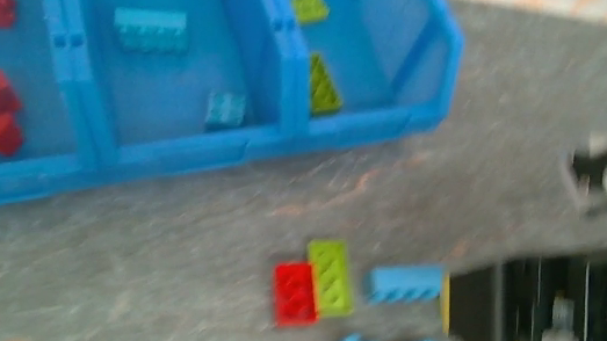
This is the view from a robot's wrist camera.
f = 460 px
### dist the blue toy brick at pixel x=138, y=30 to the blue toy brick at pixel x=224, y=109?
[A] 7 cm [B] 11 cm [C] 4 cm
[B] 11 cm

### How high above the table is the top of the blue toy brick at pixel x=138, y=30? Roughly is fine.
3 cm

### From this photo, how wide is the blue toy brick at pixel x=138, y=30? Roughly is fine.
4 cm

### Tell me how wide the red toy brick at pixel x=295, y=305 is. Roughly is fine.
3 cm

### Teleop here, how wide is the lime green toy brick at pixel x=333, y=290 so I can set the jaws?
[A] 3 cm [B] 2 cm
[A] 3 cm

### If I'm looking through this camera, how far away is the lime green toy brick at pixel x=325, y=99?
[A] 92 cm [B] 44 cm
[B] 44 cm

